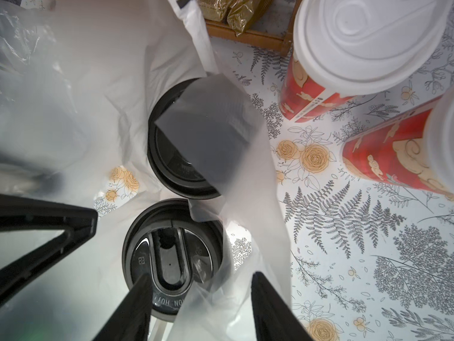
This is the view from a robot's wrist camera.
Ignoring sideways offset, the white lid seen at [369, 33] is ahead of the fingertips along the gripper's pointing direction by 3.5 inches.
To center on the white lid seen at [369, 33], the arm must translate right.
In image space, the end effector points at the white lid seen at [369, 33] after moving up.
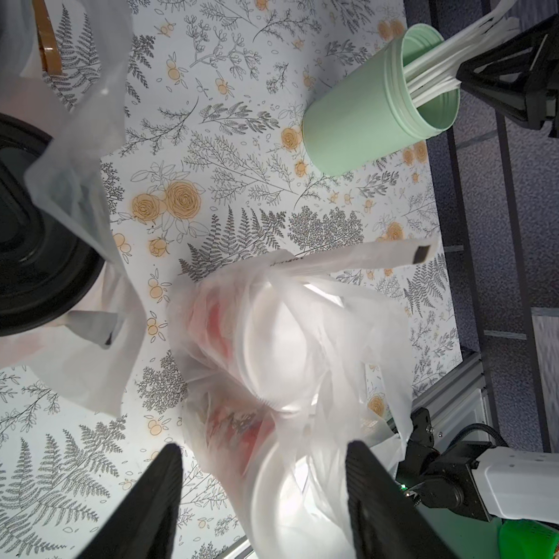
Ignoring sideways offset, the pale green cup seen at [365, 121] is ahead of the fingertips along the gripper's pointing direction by 12.4 inches.
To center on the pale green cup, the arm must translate right.
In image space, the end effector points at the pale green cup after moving up.
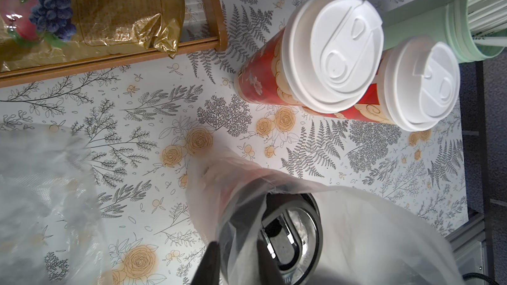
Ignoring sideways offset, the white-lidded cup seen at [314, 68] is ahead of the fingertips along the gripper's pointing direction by 3.7 inches.
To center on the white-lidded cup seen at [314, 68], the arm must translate right.
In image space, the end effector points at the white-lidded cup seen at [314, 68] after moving up.
